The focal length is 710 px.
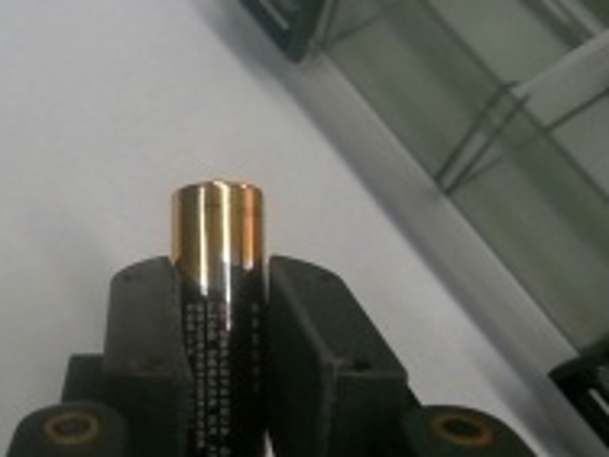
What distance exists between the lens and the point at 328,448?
0.077 meters

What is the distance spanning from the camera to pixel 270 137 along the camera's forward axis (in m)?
0.177

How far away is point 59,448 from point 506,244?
12.2cm

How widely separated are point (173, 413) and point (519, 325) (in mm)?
111

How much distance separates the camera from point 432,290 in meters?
0.168

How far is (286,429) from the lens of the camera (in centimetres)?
8.9

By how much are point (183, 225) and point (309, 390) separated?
0.125 feet

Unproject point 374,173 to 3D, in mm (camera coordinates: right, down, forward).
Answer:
(16, -13, 177)

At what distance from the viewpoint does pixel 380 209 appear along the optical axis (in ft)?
0.569

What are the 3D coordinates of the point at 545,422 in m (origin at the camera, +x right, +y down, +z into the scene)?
(0.050, 0.042, 0.160)

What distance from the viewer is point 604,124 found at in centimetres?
19.0

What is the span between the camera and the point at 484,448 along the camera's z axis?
0.237 feet

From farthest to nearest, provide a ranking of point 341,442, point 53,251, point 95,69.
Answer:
point 95,69, point 53,251, point 341,442

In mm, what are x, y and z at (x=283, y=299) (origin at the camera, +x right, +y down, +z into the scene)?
(-3, 10, 96)

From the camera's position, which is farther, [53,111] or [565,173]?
[53,111]

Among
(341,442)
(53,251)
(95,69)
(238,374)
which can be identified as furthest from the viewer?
(95,69)

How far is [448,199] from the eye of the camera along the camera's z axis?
17.5 cm

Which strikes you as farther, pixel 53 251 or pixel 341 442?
pixel 53 251

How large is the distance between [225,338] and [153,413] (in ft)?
0.089

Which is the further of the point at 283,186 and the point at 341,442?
the point at 283,186

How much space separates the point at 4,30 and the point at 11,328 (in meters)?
0.082

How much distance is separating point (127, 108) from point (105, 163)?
0.053ft

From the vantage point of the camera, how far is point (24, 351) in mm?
146
